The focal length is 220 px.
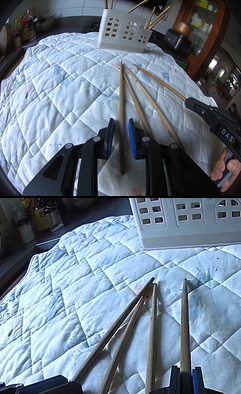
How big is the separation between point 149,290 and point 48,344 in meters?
0.143

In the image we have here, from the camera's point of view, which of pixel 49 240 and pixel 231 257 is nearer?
pixel 231 257

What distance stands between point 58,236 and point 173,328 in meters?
0.709

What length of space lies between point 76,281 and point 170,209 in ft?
0.625

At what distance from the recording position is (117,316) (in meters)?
0.258

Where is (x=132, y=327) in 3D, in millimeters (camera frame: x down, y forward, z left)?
(33, 232, -12)

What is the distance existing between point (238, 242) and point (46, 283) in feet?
1.157

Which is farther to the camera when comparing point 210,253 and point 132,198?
point 132,198

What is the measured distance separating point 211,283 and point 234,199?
0.146 metres

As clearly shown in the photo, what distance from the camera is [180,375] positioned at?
0.352ft

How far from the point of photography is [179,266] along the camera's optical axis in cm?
30.9

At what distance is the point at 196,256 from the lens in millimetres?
314

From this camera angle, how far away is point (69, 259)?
0.470m

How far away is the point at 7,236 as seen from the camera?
2.768 feet

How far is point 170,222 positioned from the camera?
33.5 cm

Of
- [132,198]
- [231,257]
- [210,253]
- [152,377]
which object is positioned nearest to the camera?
[152,377]

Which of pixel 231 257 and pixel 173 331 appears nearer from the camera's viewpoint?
pixel 173 331

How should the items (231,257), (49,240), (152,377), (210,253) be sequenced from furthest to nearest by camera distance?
1. (49,240)
2. (210,253)
3. (231,257)
4. (152,377)

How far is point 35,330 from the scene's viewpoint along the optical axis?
29.7 centimetres

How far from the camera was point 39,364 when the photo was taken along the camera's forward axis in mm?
241

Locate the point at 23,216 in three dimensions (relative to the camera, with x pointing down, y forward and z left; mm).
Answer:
(-371, 930, 477)

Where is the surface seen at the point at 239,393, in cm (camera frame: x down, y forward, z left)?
(7.4, 13.6, -8.6)

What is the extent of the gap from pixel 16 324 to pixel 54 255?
22.6 cm
